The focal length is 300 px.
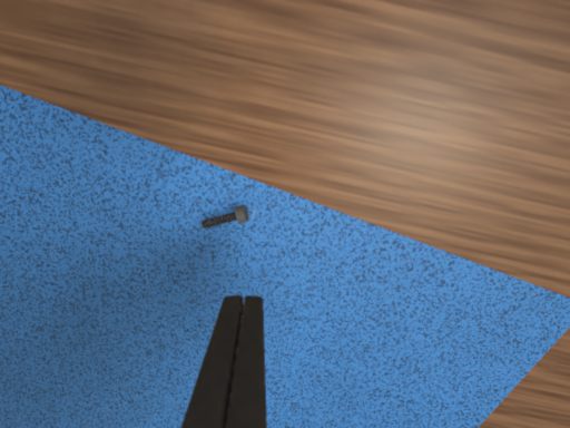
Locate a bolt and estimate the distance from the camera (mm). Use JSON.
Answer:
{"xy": [227, 217], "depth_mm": 132}

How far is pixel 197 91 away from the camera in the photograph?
0.392 feet

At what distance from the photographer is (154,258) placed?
147mm

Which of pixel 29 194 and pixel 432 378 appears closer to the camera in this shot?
pixel 29 194

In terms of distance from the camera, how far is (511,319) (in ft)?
0.485

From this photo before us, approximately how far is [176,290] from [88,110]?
9.0 centimetres

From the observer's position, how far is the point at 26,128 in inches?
5.05

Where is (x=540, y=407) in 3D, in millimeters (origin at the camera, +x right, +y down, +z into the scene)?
(142, 107, 167)

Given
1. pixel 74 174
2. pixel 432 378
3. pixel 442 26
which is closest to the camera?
pixel 442 26

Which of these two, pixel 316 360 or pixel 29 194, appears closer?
pixel 29 194

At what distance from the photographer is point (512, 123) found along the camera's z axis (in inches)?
4.60

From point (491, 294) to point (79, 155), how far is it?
7.84 inches

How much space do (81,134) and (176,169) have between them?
0.042 meters

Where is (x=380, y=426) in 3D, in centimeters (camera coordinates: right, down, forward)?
(5.7, 12.6, 17.9)

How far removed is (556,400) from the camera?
0.165m

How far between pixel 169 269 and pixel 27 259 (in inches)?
2.88

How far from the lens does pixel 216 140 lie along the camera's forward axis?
0.413 ft

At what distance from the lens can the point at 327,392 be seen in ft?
0.564
